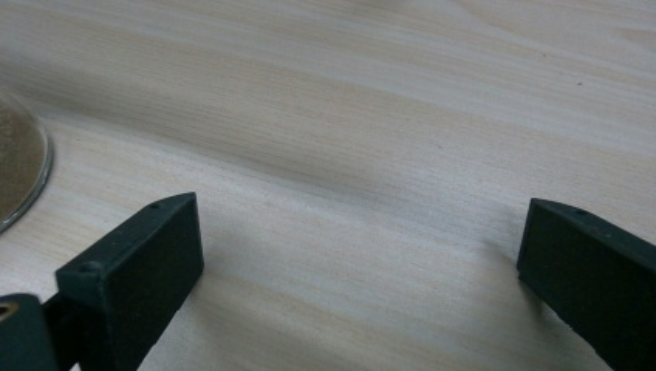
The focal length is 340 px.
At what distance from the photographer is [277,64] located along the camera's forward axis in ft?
0.446

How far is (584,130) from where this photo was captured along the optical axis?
12.1 centimetres

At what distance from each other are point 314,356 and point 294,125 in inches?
2.95

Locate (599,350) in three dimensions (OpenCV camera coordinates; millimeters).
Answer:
(54, 33, 67)

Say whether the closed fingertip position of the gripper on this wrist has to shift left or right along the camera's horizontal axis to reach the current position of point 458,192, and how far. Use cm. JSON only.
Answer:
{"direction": "right", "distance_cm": 3.4}

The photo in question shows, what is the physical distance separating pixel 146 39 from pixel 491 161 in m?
0.147

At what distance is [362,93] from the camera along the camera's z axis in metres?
0.129

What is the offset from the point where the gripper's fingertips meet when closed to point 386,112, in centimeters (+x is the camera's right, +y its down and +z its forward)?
(1.3, -3.4, 1.2)

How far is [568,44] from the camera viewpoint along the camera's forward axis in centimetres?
14.2

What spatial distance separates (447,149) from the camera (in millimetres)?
117

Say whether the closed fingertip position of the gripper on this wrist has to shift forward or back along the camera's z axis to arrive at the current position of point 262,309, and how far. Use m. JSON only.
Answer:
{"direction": "back", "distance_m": 0.019}

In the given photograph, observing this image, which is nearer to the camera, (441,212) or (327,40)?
(441,212)

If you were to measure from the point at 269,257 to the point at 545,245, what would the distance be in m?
0.072

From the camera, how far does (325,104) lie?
126mm

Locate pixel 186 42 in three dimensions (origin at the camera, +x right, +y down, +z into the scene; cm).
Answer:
(-6.0, -6.1, 14.2)

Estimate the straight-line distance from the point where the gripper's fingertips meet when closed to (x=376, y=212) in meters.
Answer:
0.009

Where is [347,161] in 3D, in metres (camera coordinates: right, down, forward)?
(0.007, -0.008, 0.115)

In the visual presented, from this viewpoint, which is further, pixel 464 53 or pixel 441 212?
pixel 464 53

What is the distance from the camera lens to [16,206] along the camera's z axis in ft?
0.339

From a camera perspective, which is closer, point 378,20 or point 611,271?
point 611,271

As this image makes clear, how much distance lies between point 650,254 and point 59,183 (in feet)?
0.513

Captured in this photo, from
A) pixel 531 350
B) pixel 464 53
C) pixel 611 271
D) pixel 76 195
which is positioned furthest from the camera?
pixel 464 53

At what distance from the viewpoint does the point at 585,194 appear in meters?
0.110

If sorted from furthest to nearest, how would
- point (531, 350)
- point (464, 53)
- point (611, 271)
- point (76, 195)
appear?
point (464, 53) → point (76, 195) → point (531, 350) → point (611, 271)

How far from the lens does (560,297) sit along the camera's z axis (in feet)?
0.247

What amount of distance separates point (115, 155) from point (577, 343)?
0.501 feet

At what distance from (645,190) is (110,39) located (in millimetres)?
210
